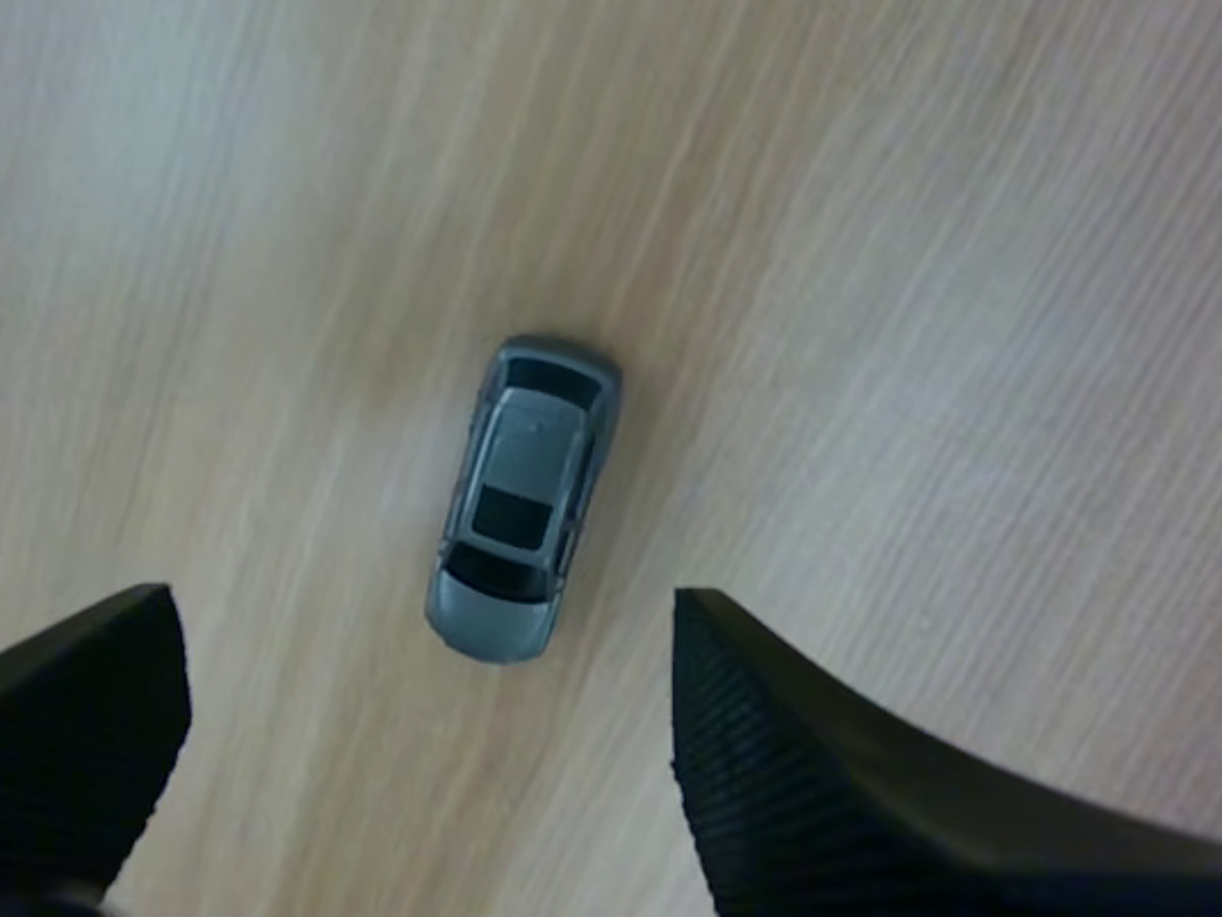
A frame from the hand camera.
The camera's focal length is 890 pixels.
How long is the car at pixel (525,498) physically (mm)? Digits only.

68

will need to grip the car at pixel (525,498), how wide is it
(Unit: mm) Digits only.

25

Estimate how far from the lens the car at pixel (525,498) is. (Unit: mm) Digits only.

165

